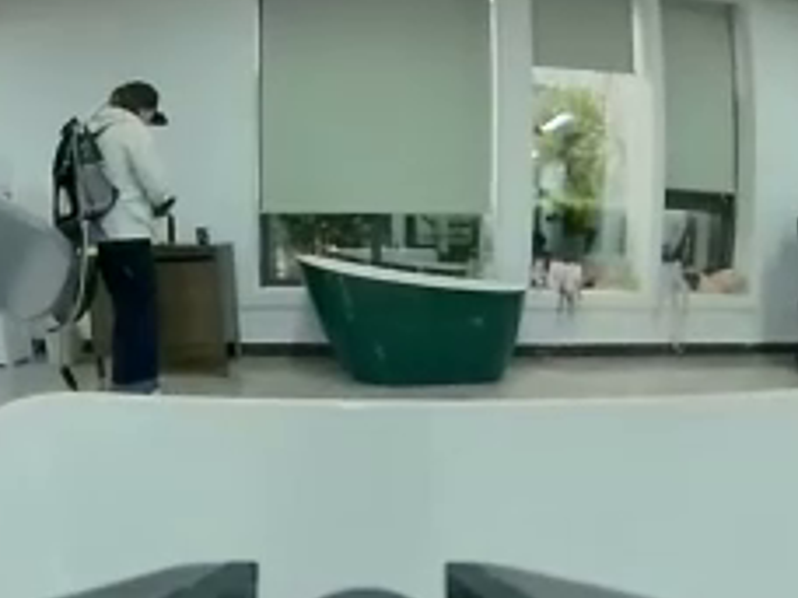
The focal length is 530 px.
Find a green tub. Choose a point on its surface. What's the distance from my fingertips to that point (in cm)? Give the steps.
Where the fingertips would meet: at (316, 544), depth: about 10.7 cm
Green tub: at (421, 319), depth: about 261.7 cm
Forward = object depth - fingertip depth = 261.7 - 10.7 = 251.0 cm
Right of the fingertips: about 37.1 cm
Down from the fingertips: about 6.6 cm
Straight-line distance = sqrt(forward^2 + right^2 + down^2) = sqrt(251.0^2 + 37.1^2 + 6.6^2) = 253.8 cm
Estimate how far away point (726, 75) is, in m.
3.098
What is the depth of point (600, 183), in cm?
331.1
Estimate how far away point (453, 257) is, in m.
3.434
